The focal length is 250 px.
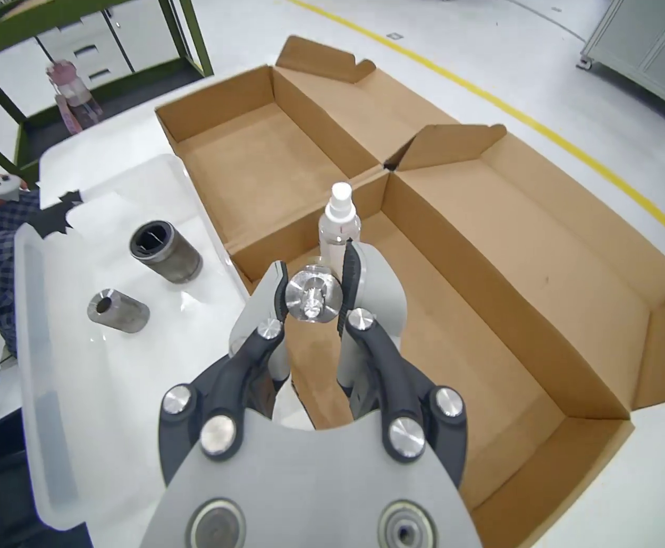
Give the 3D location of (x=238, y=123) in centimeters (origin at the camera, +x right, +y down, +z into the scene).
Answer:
(-17.8, -27.8, 44.1)

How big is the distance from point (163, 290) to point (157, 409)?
0.139 meters

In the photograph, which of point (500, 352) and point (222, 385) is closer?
point (222, 385)

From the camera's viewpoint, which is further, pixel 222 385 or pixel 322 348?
pixel 322 348

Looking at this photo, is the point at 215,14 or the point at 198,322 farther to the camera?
the point at 215,14

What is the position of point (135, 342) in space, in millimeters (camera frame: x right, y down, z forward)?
(-235, 82, 285)

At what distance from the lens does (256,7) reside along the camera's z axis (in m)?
2.330

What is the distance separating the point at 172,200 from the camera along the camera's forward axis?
0.318 meters

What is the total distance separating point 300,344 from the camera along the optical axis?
0.281 meters

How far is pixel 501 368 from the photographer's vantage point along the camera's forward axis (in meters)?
0.267

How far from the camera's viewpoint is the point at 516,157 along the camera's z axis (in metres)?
0.382

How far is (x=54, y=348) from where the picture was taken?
0.279 m

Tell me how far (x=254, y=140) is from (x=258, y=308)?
42.1cm

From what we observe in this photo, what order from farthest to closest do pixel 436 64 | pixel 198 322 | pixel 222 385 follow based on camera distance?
1. pixel 436 64
2. pixel 198 322
3. pixel 222 385

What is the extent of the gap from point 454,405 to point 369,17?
3264 millimetres

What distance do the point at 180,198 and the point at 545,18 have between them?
438.8cm

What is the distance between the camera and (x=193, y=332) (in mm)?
291

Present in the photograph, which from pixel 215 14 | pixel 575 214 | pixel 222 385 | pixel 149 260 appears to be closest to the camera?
pixel 222 385

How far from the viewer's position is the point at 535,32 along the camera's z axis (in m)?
2.171

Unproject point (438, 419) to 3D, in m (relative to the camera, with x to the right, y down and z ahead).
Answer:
(0.028, 0.039, 0.068)

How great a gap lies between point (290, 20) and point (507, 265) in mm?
3080

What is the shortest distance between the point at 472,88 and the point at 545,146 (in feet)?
2.100

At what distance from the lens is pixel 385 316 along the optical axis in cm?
10.1
